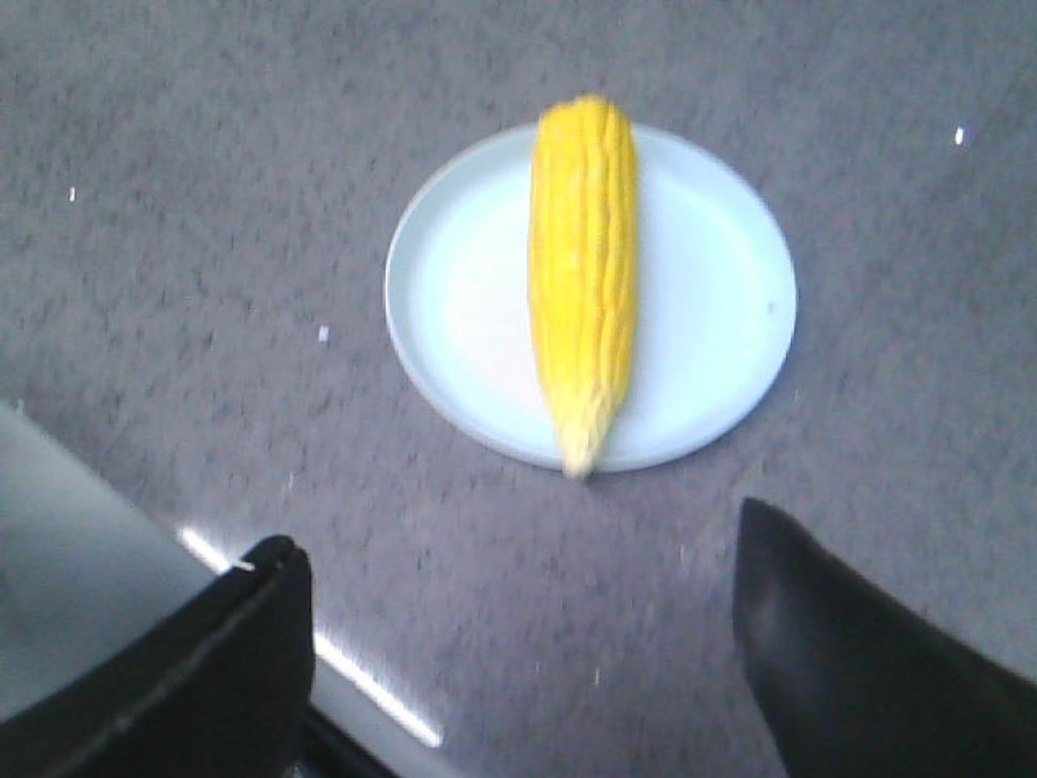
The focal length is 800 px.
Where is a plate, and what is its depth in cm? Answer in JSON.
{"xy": [715, 263], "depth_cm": 38.3}
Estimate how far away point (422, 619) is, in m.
0.324
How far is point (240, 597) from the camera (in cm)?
9.3
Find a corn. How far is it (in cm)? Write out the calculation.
Pixel: (580, 282)
Edges: (529, 286), (634, 286)
Apparent span = 634 - 529 = 105 px
Real span ≈ 4.5 cm
Distance from the camera = focal length * real span / apparent span = 800 * 4.5 / 105 = 34.3 cm
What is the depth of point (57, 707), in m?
0.073
